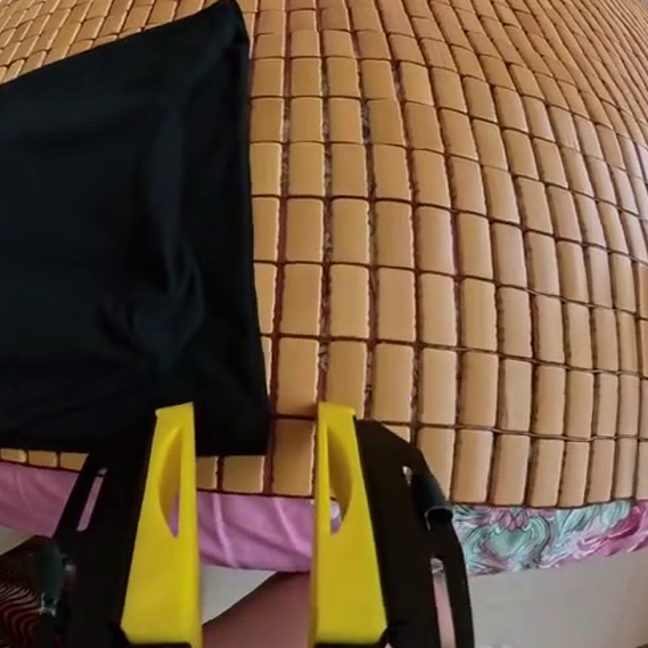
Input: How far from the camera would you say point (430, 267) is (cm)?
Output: 20.9
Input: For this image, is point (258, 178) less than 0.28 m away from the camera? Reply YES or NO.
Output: YES
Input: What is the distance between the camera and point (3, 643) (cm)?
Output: 19.6
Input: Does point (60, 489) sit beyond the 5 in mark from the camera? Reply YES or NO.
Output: YES
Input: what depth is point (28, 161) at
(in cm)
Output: 19.8
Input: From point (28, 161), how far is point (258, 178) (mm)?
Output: 165
